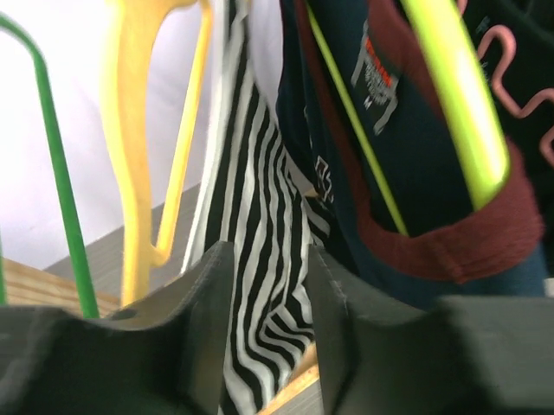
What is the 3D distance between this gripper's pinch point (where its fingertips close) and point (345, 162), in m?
0.151

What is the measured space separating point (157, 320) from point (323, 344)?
5.5 centimetres

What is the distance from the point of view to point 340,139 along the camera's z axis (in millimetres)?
276

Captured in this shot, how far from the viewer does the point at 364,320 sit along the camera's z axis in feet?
0.205

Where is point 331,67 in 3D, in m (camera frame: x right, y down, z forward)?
(0.035, -0.092, 0.220)

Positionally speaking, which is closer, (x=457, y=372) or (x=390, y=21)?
(x=457, y=372)

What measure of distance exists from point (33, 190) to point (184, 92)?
26.9 centimetres

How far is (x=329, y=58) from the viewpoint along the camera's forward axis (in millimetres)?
223

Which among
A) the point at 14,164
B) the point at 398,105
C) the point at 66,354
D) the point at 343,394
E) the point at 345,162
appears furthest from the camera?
the point at 14,164

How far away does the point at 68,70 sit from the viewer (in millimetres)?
393

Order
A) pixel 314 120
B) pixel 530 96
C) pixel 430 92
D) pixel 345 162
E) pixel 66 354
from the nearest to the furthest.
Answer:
pixel 66 354
pixel 430 92
pixel 530 96
pixel 345 162
pixel 314 120

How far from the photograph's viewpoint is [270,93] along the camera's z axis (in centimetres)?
57.7

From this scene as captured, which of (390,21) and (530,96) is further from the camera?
(530,96)

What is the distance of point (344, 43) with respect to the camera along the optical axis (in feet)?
0.638

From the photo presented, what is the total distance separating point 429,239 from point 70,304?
22.5 centimetres

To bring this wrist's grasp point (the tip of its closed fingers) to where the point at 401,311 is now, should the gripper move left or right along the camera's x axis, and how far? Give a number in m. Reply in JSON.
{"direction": "right", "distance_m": 0.030}

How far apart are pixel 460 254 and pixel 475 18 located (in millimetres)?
176

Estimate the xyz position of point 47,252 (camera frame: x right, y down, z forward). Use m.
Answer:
(-0.421, 0.078, 0.614)

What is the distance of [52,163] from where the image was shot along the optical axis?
0.477 meters

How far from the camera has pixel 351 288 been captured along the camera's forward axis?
0.093 meters

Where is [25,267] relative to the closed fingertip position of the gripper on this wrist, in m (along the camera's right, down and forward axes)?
(-0.151, 0.017, 0.056)

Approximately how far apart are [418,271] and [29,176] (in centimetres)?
53.9

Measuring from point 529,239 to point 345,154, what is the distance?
0.641ft

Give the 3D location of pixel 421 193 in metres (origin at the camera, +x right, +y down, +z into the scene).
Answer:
(0.065, -0.007, 0.153)

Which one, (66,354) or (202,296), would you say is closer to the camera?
(66,354)

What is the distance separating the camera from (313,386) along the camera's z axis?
18.65 inches

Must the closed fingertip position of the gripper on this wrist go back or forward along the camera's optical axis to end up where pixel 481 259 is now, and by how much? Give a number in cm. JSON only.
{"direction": "back", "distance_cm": 5.5}
